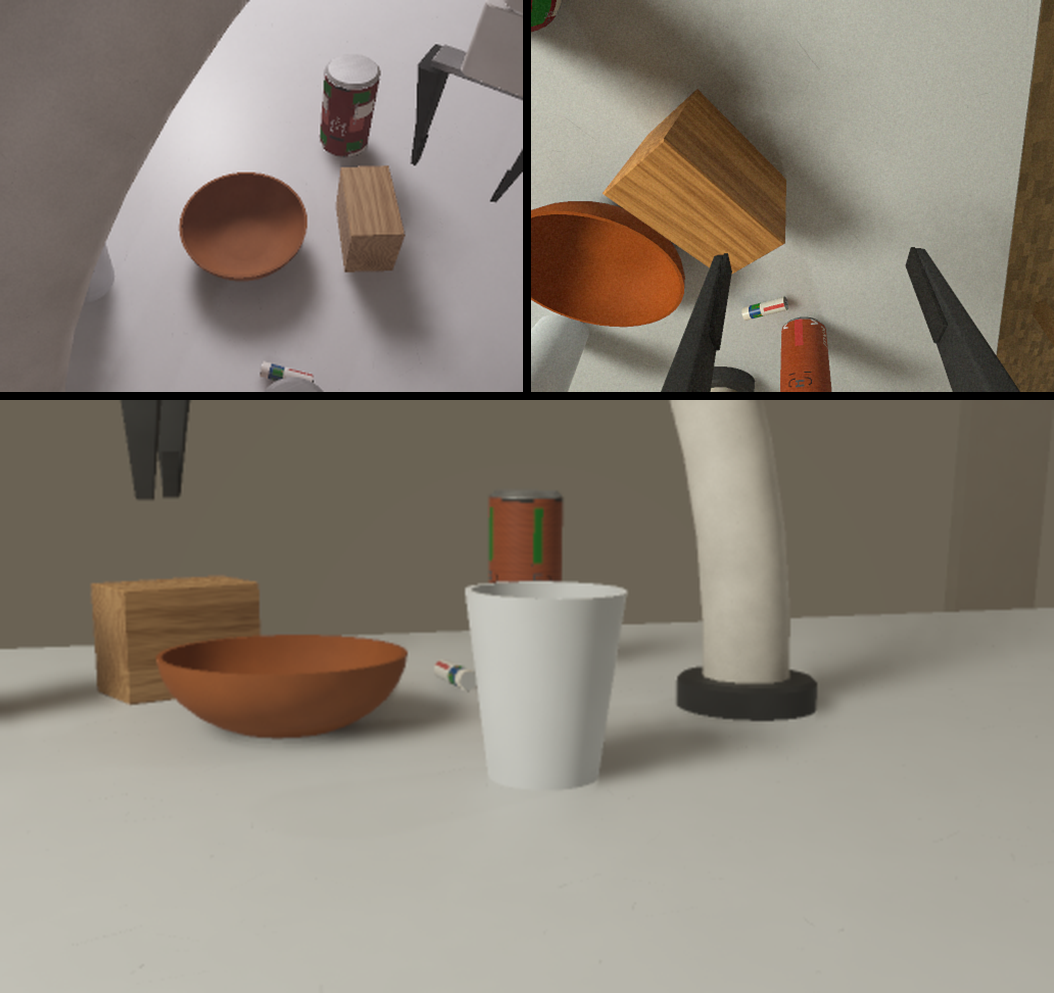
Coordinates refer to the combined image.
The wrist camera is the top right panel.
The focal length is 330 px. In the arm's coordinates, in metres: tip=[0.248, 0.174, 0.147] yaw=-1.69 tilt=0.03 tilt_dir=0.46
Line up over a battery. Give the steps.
Battery: at (765, 308)
Going straight down, the gripper lands at: (806, 126)
Offset right in the image ≈ -0.044 m
Offset up in the image ≈ -0.203 m
Image right, in the arm's axes = (cos(yaw), sin(yaw)) = (cos(-1.69), sin(-1.69)) = (-0.119, -0.993)
Image up, in the arm's axes = (-sin(yaw), cos(yaw)) = (0.993, -0.119)
Move = offset right * image right + offset up * image up = -0.044 * (-0.119, -0.993) + (-0.203) * (0.993, -0.119) = (-0.196, 0.068) m
New position = tip + move = (0.248, 0.174) + (-0.196, 0.068) = (0.052, 0.242) m
Length of the move = sqrt((-0.196)^2 + 0.068^2) = 0.207 m
Lined up before moving (within 0.02 m)? 0.207 >= 0.02, so no
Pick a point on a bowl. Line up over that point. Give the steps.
Bowl: at (603, 265)
Going straight down, the gripper lands at: (806, 126)
Offset right in the image ≈ -0.197 m
Offset up in the image ≈ -0.137 m
Image right, in the arm's axes = (cos(yaw), sin(yaw)) = (cos(-1.69), sin(-1.69)) = (-0.119, -0.993)
Image up, in the arm's axes = (-sin(yaw), cos(yaw)) = (0.993, -0.119)
Move = offset right * image right + offset up * image up = -0.197 * (-0.119, -0.993) + (-0.137) * (0.993, -0.119) = (-0.113, 0.212) m
New position = tip + move = (0.248, 0.174) + (-0.113, 0.212) = (0.135, 0.386) m
Length of the move = sqrt((-0.113)^2 + 0.212^2) = 0.240 m
Lined up before moving (within 0.02 m)? 0.240 >= 0.02, so no
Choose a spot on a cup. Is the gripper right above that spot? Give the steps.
Cup: at (556, 352)
Going straight down, the gripper lands at: (806, 126)
Offset right in the image ≈ -0.264 m
Offset up in the image ≈ -0.229 m
Image right, in the arm's axes = (cos(yaw), sin(yaw)) = (cos(-1.69), sin(-1.69)) = (-0.119, -0.993)
Image up, in the arm's axes = (-sin(yaw), cos(yaw)) = (0.993, -0.119)
Move = offset right * image right + offset up * image up = -0.264 * (-0.119, -0.993) + (-0.229) * (0.993, -0.119) = (-0.196, 0.289) m
New position = tip + move = (0.248, 0.174) + (-0.196, 0.289) = (0.052, 0.463) m
Length of the move = sqrt((-0.196)^2 + 0.289^2) = 0.349 m
Lined up (within 0.02 m)? 0.349 >= 0.02, so no
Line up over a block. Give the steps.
Block: at (705, 187)
Going straight down, the gripper lands at: (806, 126)
Offset right in the image ≈ -0.057 m
Offset up in the image ≈ 0.000 m
Image right, in the arm's axes = (cos(yaw), sin(yaw)) = (cos(-1.69), sin(-1.69)) = (-0.119, -0.993)
Image up, in the arm's axes = (-sin(yaw), cos(yaw)) = (0.993, -0.119)
Move = offset right * image right + offset up * image up = -0.057 * (-0.119, -0.993) + 0.000 * (0.993, -0.119) = (0.007, 0.057) m
New position = tip + move = (0.248, 0.174) + (0.007, 0.057) = (0.255, 0.231) m
Length of the move = sqrt(0.007^2 + 0.057^2) = 0.057 m
Lined up before moving (within 0.02 m)? 0.057 >= 0.02, so no
